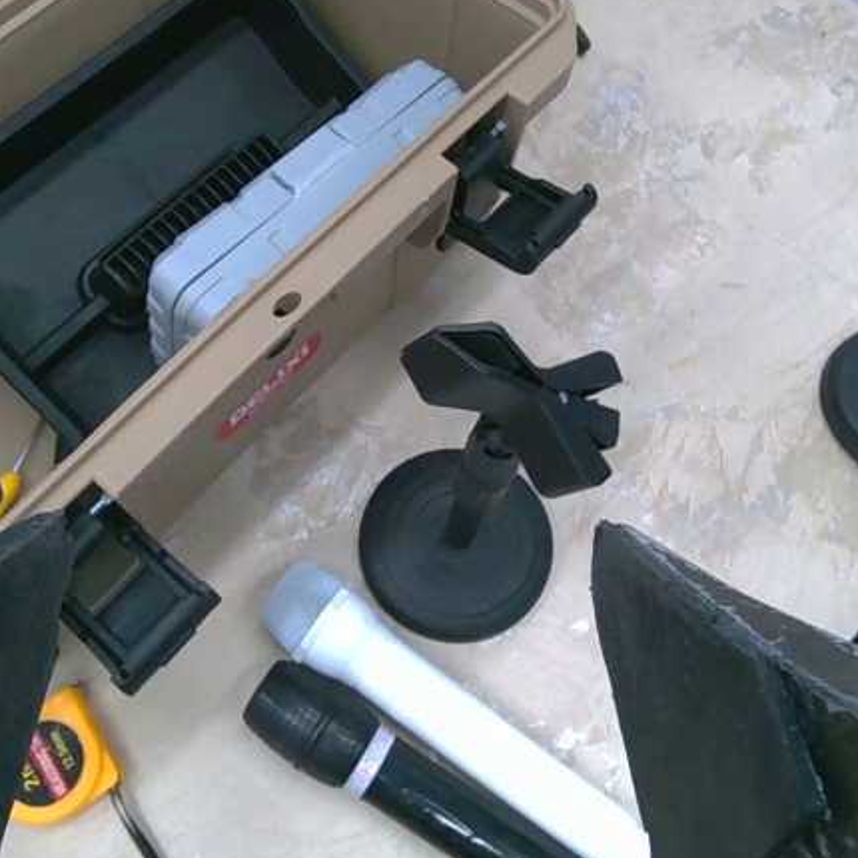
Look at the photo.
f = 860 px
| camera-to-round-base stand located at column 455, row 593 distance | 0.468 m |
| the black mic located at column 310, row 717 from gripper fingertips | 0.296 m |
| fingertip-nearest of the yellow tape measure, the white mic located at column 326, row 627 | the white mic |
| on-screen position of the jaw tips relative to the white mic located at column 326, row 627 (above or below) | above |
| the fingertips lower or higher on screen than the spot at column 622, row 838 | higher |
